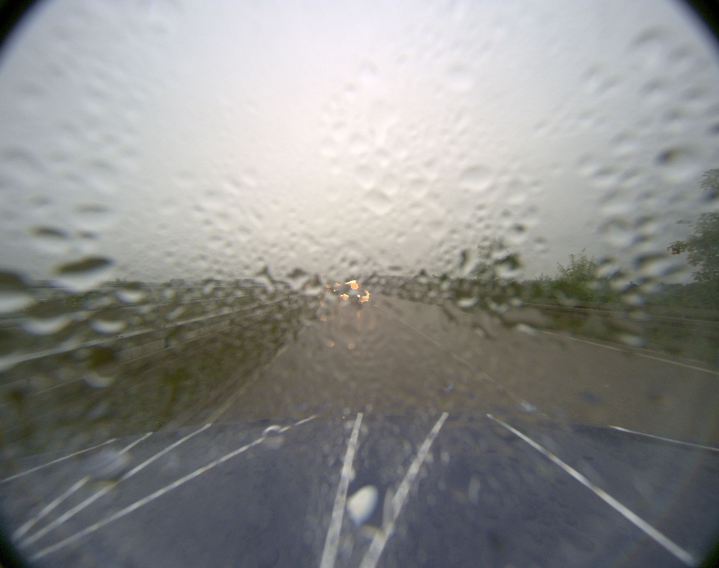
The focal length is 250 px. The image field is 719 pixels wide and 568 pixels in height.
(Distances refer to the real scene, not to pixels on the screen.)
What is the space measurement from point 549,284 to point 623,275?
9.61 feet

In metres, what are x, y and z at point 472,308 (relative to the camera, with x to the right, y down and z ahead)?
(5.78, 1.13, 13.06)

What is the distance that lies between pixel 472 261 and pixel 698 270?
40.2ft

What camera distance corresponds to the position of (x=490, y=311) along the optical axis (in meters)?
10.8

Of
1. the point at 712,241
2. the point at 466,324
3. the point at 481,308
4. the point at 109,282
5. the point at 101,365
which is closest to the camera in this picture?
the point at 101,365

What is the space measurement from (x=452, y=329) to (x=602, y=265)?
11.3 metres

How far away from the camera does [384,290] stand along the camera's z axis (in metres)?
37.9

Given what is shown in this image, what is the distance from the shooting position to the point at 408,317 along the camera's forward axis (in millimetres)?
12225

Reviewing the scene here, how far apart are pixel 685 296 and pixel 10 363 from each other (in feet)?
55.8

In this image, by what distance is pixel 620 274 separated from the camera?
12.5 m

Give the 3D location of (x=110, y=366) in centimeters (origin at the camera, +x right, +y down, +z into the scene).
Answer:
(-278, 88, 280)

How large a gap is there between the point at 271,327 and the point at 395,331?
4.17m

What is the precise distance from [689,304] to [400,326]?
8912mm

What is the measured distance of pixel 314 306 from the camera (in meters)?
16.2

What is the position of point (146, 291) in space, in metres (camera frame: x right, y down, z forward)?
(-6.76, 0.15, 7.95)

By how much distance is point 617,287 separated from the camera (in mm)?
12632

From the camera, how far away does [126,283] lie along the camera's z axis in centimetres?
1771

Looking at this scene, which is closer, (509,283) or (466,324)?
(466,324)

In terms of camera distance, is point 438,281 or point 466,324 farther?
point 438,281

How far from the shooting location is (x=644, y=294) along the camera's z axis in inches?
358

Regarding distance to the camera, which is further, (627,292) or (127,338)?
(627,292)

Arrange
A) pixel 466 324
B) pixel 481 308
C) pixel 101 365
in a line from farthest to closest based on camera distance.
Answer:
pixel 481 308 → pixel 466 324 → pixel 101 365

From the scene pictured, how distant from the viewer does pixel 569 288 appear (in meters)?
13.5
